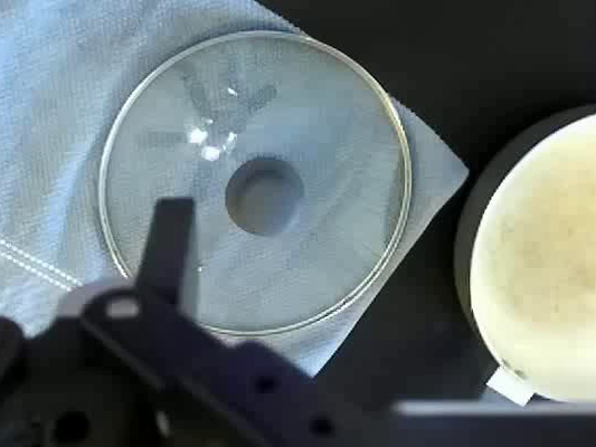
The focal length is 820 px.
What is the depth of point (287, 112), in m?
0.687
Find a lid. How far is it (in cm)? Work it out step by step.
Location: (256, 131)
Edge pixels: (129, 97), (386, 263)
Apparent size = √((386 − 129)² + (263 − 97)²) = 306 px
True size ≈ 26.3 cm
Depth = focal length × true size ÷ apparent size = 820 × 26.3 ÷ 306 = 70.5 cm
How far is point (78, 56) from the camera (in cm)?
64.9
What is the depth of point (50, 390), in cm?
11.2
